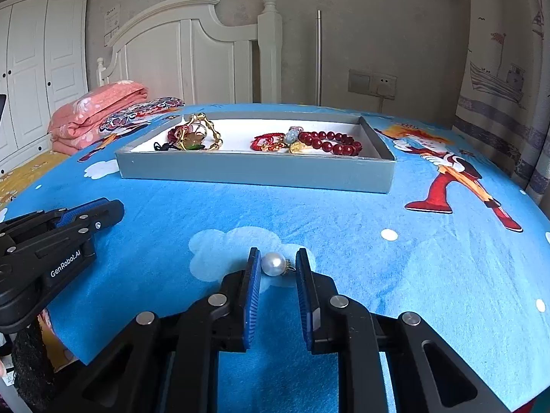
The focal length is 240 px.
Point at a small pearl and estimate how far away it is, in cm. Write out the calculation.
Location: (272, 262)
Edge pixels: (274, 252), (274, 276)
Size in the image = 276 - 252 = 24 px
True size ≈ 1.3 cm
Distance = focal length * true size / size in the image = 240 * 1.3 / 24 = 13.0 cm
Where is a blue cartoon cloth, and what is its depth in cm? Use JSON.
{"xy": [456, 247], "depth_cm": 13.5}
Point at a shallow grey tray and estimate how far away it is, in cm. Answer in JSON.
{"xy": [243, 168], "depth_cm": 20.4}
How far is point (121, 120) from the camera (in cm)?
67.8
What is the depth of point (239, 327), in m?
0.066
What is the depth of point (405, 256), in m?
0.134
